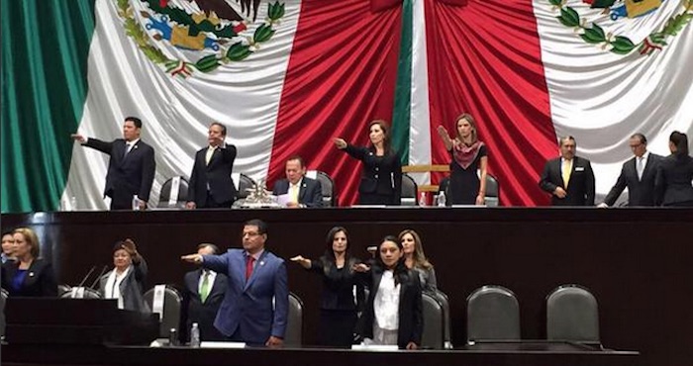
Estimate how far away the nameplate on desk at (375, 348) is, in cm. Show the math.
Edge pixels: (351, 347), (398, 348)
Physical size across the view ≈ 25.8 cm
Size in the image = √((398 - 351)² + (348 - 347)²) = 47 px
Focal length ≈ 1020 px
Depth = focal length · physical size / size in the image = 1020 · 25.8 / 47 = 559.9 cm
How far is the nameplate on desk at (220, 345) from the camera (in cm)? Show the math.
Edge pixels: (199, 345), (246, 345)
Physical size across the view ≈ 25.6 cm
Size in the image = 246 - 199 = 47 px
Depth = focal length · physical size / size in the image = 1020 · 25.6 / 47 = 555.6 cm
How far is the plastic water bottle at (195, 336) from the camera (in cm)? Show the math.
Edge pixels: (195, 322), (194, 347)
Physical size across the view ≈ 14.9 cm
Size in the image = √((195 - 194)² + (347 - 322)²) = 25 px
Depth = focal length · physical size / size in the image = 1020 · 14.9 / 25 = 607.9 cm
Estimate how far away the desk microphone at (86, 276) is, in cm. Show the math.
Edge pixels: (96, 266), (79, 287)
Physical size across the view ≈ 23.6 cm
Size in the image = √((96 - 79)² + (287 - 266)²) = 27 px
Depth = focal length · physical size / size in the image = 1020 · 23.6 / 27 = 891.6 cm
